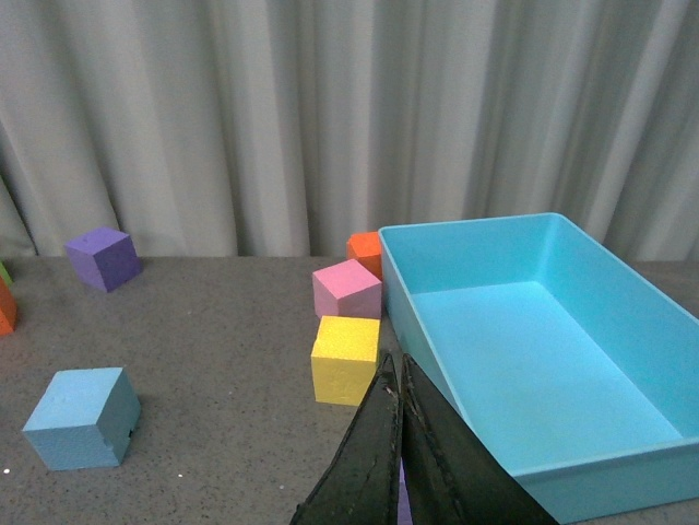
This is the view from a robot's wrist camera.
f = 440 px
**Question:** what depth is the yellow cube at <344, 359> at
**Answer:** Roughly 37cm.

**Question:** What's the z-distance of the surface at <395, 273> from the camera?
**Answer:** Somewhere near 43cm.

**Question:** Tell me how far into the scene the surface at <588, 298> sits, measured from the camera.
**Answer:** 49cm or so.

**Question:** Of the surface at <557, 335> and the surface at <418, 175>, which sits deeper in the scene?
**Answer:** The surface at <418, 175> sits farther back.

**Question:** Could you work out the distance between the surface at <418, 175> and the yellow cube at <344, 359>?
**Answer:** The distance is about 36cm.

**Question:** Is the surface at <448, 172> more distant from the camera than 30cm? Write 1 for yes and 0 for no.
**Answer:** 1

**Question:** depth from camera for the surface at <660, 105>
**Answer:** About 56cm from the camera.

